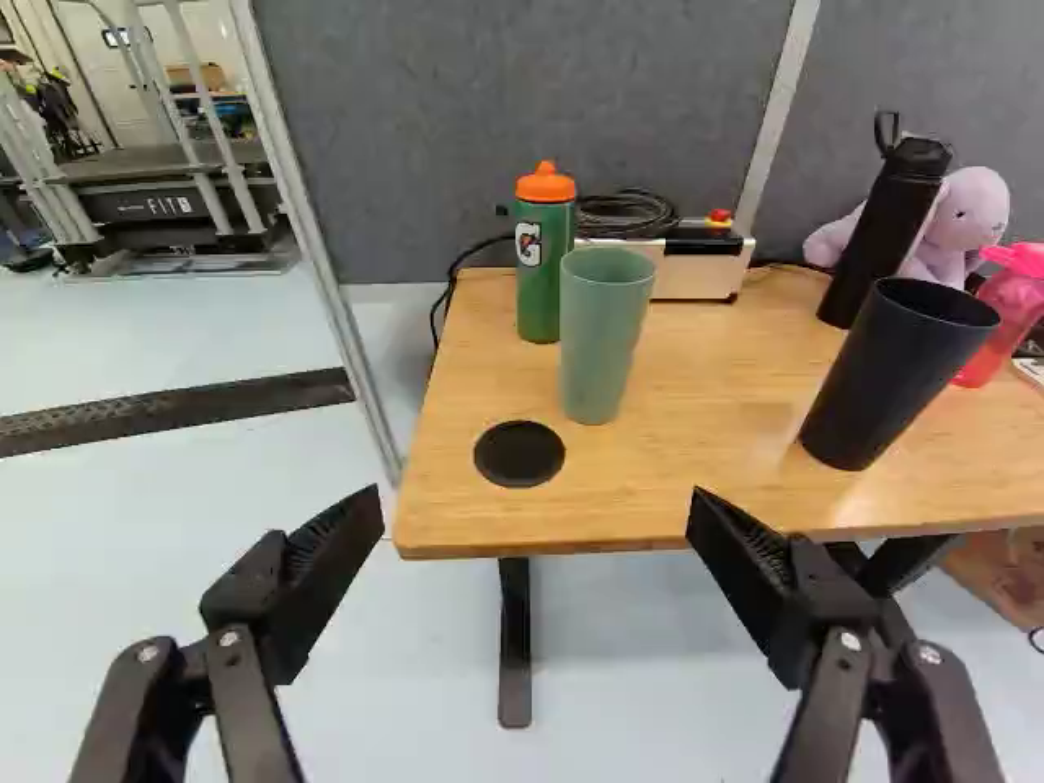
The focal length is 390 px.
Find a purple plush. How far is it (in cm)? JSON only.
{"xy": [966, 219], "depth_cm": 56.1}
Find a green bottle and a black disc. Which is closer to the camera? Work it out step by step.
Green bottle: at (545, 194), depth: about 44.5 cm
Black disc: at (516, 452), depth: about 40.3 cm
Compare the depths: 40.3 < 44.5
Answer: black disc
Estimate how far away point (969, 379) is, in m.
0.49
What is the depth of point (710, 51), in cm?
61.7
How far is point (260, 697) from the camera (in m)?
0.09
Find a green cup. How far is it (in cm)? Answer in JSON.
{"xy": [599, 309], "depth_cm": 33.6}
